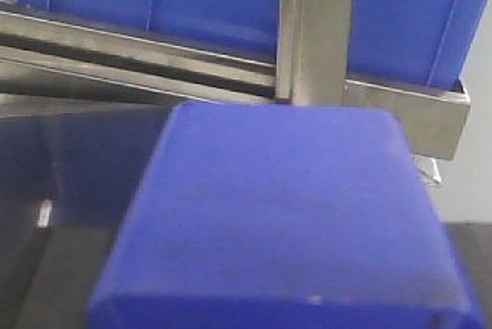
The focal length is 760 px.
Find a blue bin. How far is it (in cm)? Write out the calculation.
Pixel: (284, 309)
Edges: (98, 283), (466, 283)
Apparent size = 466 - 98 = 368 px
Actual size ~ 3.8 cm
Distance = focal length * actual size / apparent size = 760 * 3.8 / 368 = 7.8 cm
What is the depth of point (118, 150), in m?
0.628
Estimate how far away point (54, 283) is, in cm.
9.2
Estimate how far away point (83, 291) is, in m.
0.090
